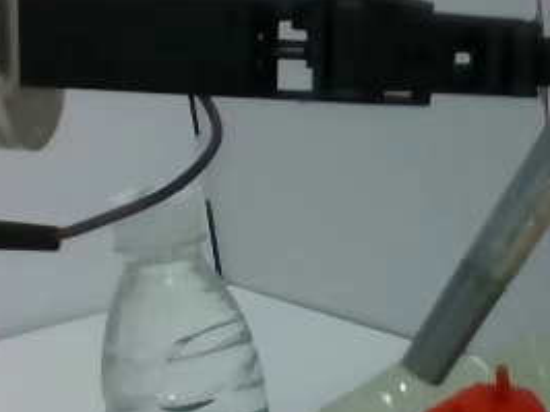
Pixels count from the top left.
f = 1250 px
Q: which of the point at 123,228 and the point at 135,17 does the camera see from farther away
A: the point at 123,228
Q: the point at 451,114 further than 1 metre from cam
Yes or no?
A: no
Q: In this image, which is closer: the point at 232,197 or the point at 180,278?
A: the point at 180,278
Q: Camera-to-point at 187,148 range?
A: 1.028 metres
